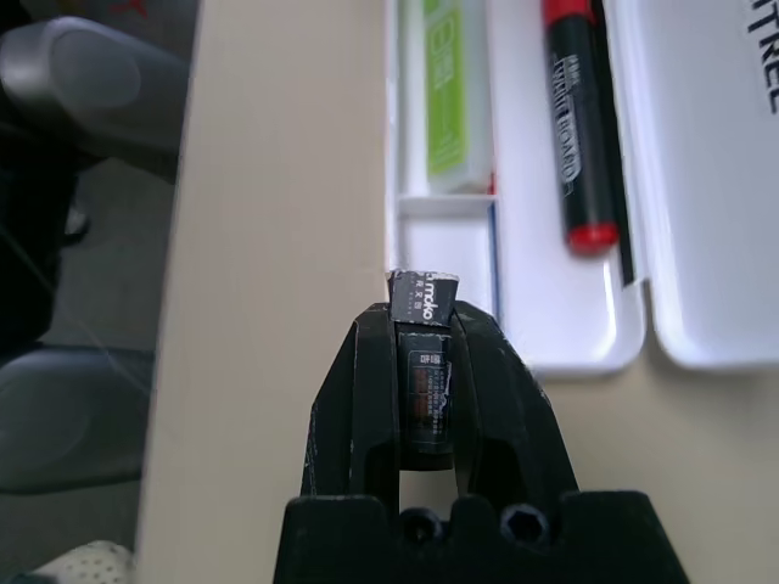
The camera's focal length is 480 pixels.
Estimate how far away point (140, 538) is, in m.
0.159
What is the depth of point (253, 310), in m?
0.176
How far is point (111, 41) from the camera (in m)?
0.345
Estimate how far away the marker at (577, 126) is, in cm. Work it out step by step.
Physical size ~ 1.6 cm
Edges: (555, 129), (601, 124)
Size in pixels = sqrt((601 - 555)**2 + (129 - 124)**2) = 46 px
Depth = focal length * physical size / size in pixels = 480 * 1.6 / 46 = 16.7 cm
